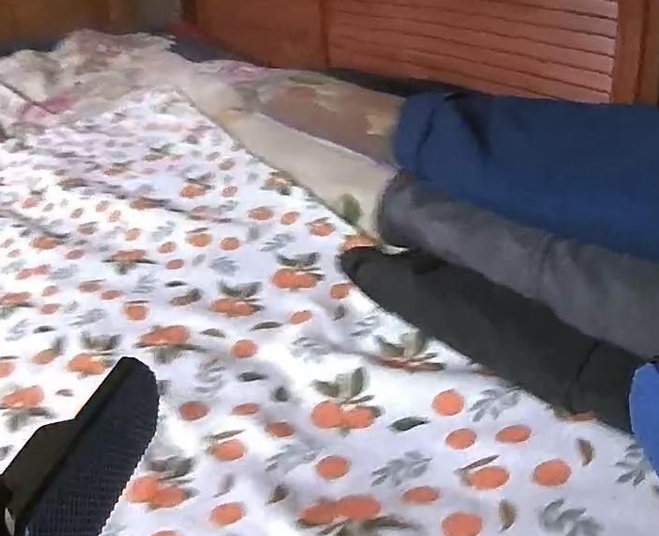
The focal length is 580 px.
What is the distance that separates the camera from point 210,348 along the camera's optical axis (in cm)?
47.9

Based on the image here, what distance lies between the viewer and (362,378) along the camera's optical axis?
0.418 metres

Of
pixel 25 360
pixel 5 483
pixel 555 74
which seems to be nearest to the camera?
pixel 5 483

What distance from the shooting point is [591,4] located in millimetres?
643

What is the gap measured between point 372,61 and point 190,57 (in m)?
0.582

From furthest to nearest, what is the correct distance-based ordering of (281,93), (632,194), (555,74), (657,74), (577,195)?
(281,93) → (555,74) → (657,74) → (577,195) → (632,194)

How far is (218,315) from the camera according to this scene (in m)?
0.515

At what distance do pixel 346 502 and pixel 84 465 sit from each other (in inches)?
10.20

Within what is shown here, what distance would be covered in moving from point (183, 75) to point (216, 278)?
0.655m

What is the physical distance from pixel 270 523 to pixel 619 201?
0.854 feet

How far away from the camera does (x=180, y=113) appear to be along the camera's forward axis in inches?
36.67

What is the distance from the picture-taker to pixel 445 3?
85.4 cm

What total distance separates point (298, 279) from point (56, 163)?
56.7 centimetres

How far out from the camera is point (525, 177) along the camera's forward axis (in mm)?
341

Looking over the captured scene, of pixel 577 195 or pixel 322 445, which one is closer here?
pixel 577 195

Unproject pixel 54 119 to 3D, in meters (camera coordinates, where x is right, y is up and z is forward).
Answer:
(-0.597, 0.297, 1.109)

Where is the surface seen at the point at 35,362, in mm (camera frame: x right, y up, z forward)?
(-266, -90, 471)

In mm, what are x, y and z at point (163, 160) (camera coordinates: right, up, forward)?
(-252, 155, 832)

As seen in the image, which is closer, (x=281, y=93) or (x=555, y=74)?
(x=555, y=74)

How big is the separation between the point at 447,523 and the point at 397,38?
0.886 metres

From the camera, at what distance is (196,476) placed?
0.357 meters

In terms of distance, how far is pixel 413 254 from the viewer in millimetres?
437

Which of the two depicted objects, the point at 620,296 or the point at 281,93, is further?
the point at 281,93
